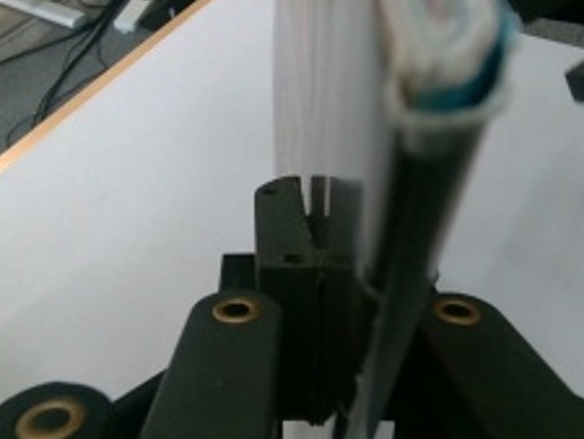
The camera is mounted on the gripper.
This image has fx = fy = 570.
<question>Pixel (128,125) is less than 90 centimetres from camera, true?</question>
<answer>yes</answer>
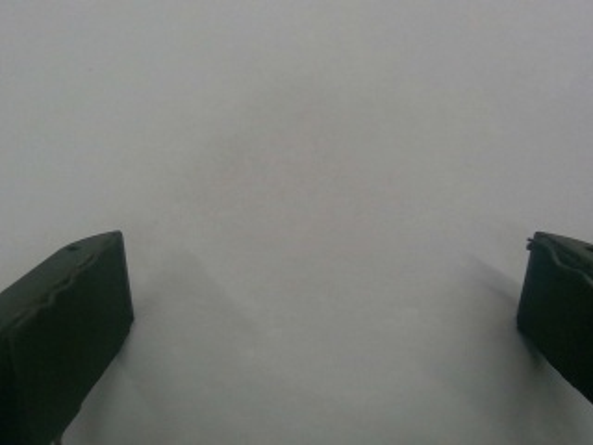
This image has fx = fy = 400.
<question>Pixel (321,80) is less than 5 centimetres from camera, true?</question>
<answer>no</answer>
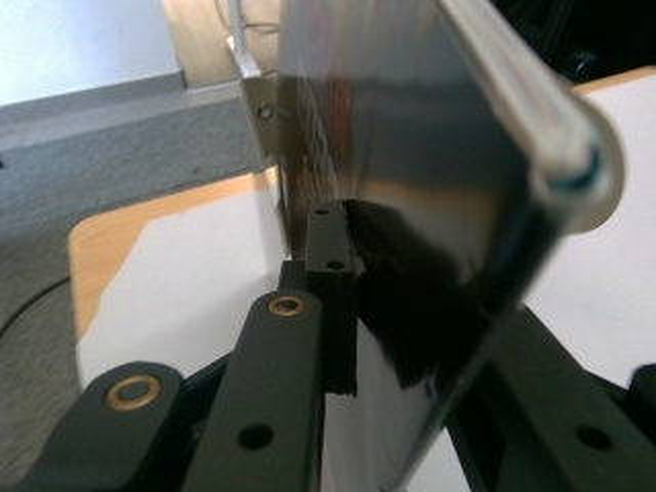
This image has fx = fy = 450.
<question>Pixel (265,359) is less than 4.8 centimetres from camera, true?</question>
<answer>no</answer>
